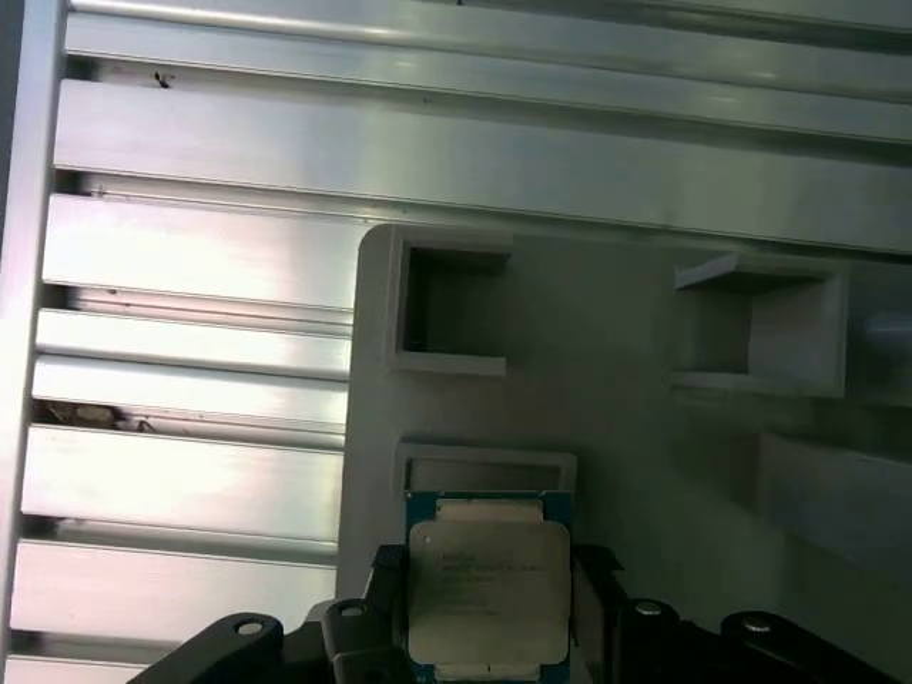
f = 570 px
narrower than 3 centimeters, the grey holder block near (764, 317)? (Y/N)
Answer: N.
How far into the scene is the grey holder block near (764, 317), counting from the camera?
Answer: Looks like 18.2 centimeters.
